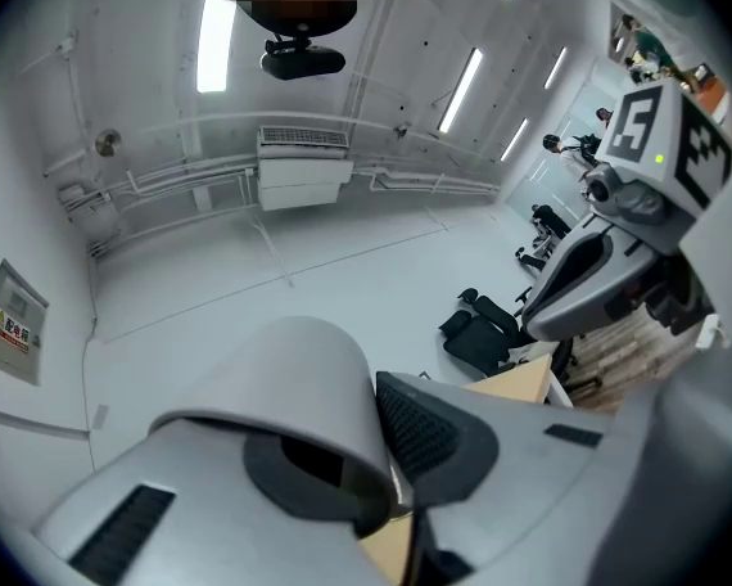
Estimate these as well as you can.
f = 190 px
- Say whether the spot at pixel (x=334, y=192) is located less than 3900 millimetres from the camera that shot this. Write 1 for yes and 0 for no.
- 1
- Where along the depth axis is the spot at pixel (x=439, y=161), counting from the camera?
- 353.2 centimetres.
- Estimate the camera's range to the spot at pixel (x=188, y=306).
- 114.5 centimetres.
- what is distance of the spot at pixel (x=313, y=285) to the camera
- 160.3 centimetres.
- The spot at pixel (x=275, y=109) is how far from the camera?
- 138.8 centimetres.
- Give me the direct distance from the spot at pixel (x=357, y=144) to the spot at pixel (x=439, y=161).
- 218.1 centimetres.
